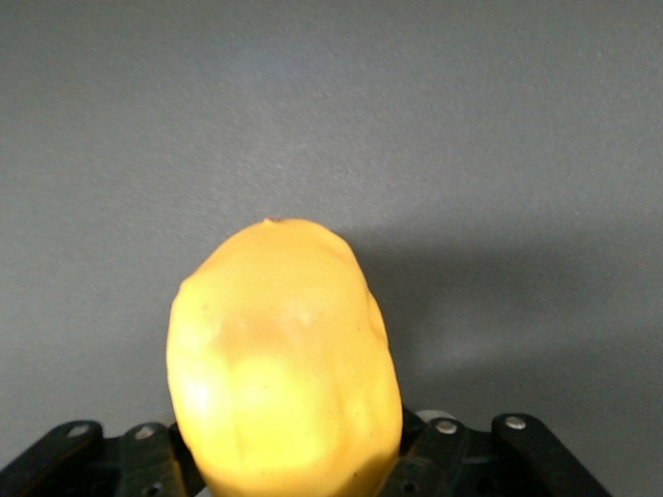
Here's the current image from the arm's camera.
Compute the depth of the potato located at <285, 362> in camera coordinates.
9.1 cm

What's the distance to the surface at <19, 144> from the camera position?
16.6 cm

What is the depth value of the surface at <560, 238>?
14.7 cm

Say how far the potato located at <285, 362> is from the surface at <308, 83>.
11.0 cm

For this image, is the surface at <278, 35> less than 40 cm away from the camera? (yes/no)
yes

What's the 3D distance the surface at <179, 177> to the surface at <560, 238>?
14.8 cm

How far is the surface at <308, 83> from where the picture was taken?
15.3 cm

